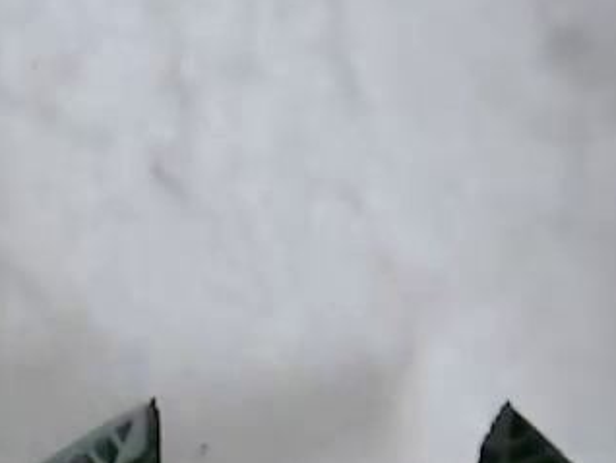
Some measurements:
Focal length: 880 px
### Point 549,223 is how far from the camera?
About 13.4 centimetres

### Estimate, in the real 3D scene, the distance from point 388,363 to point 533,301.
About 2.3 centimetres

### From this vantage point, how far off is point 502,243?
About 13.5 centimetres

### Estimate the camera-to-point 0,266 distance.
About 14.3 centimetres

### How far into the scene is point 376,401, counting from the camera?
About 13.7 centimetres

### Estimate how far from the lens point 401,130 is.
About 13.6 centimetres

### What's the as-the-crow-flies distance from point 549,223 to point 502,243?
About 0.7 centimetres

